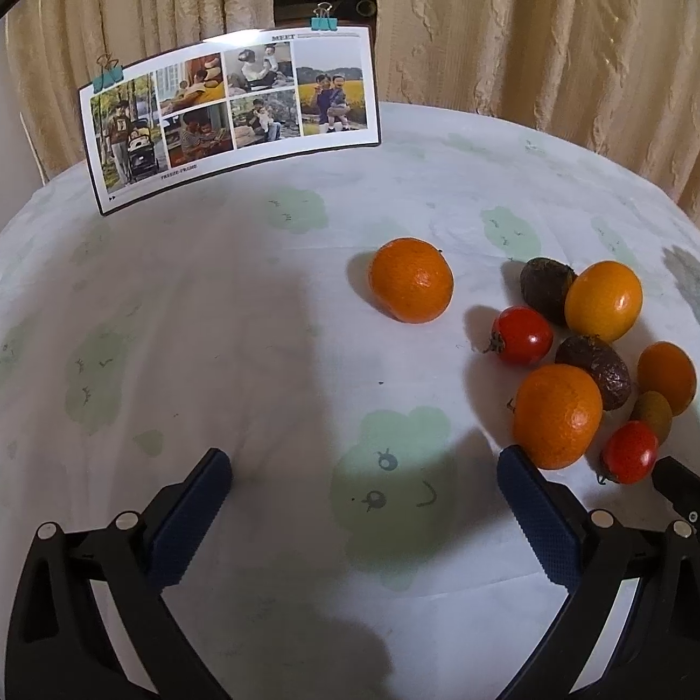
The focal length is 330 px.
Query: the smooth orange fruit at <410, 275> how wide
[cm] Round it.
Result: 4
Query: Which one is farther, camera-wise: the photo collage card at <242, 98> or the smooth orange fruit at <410, 275>?
Result: photo collage card
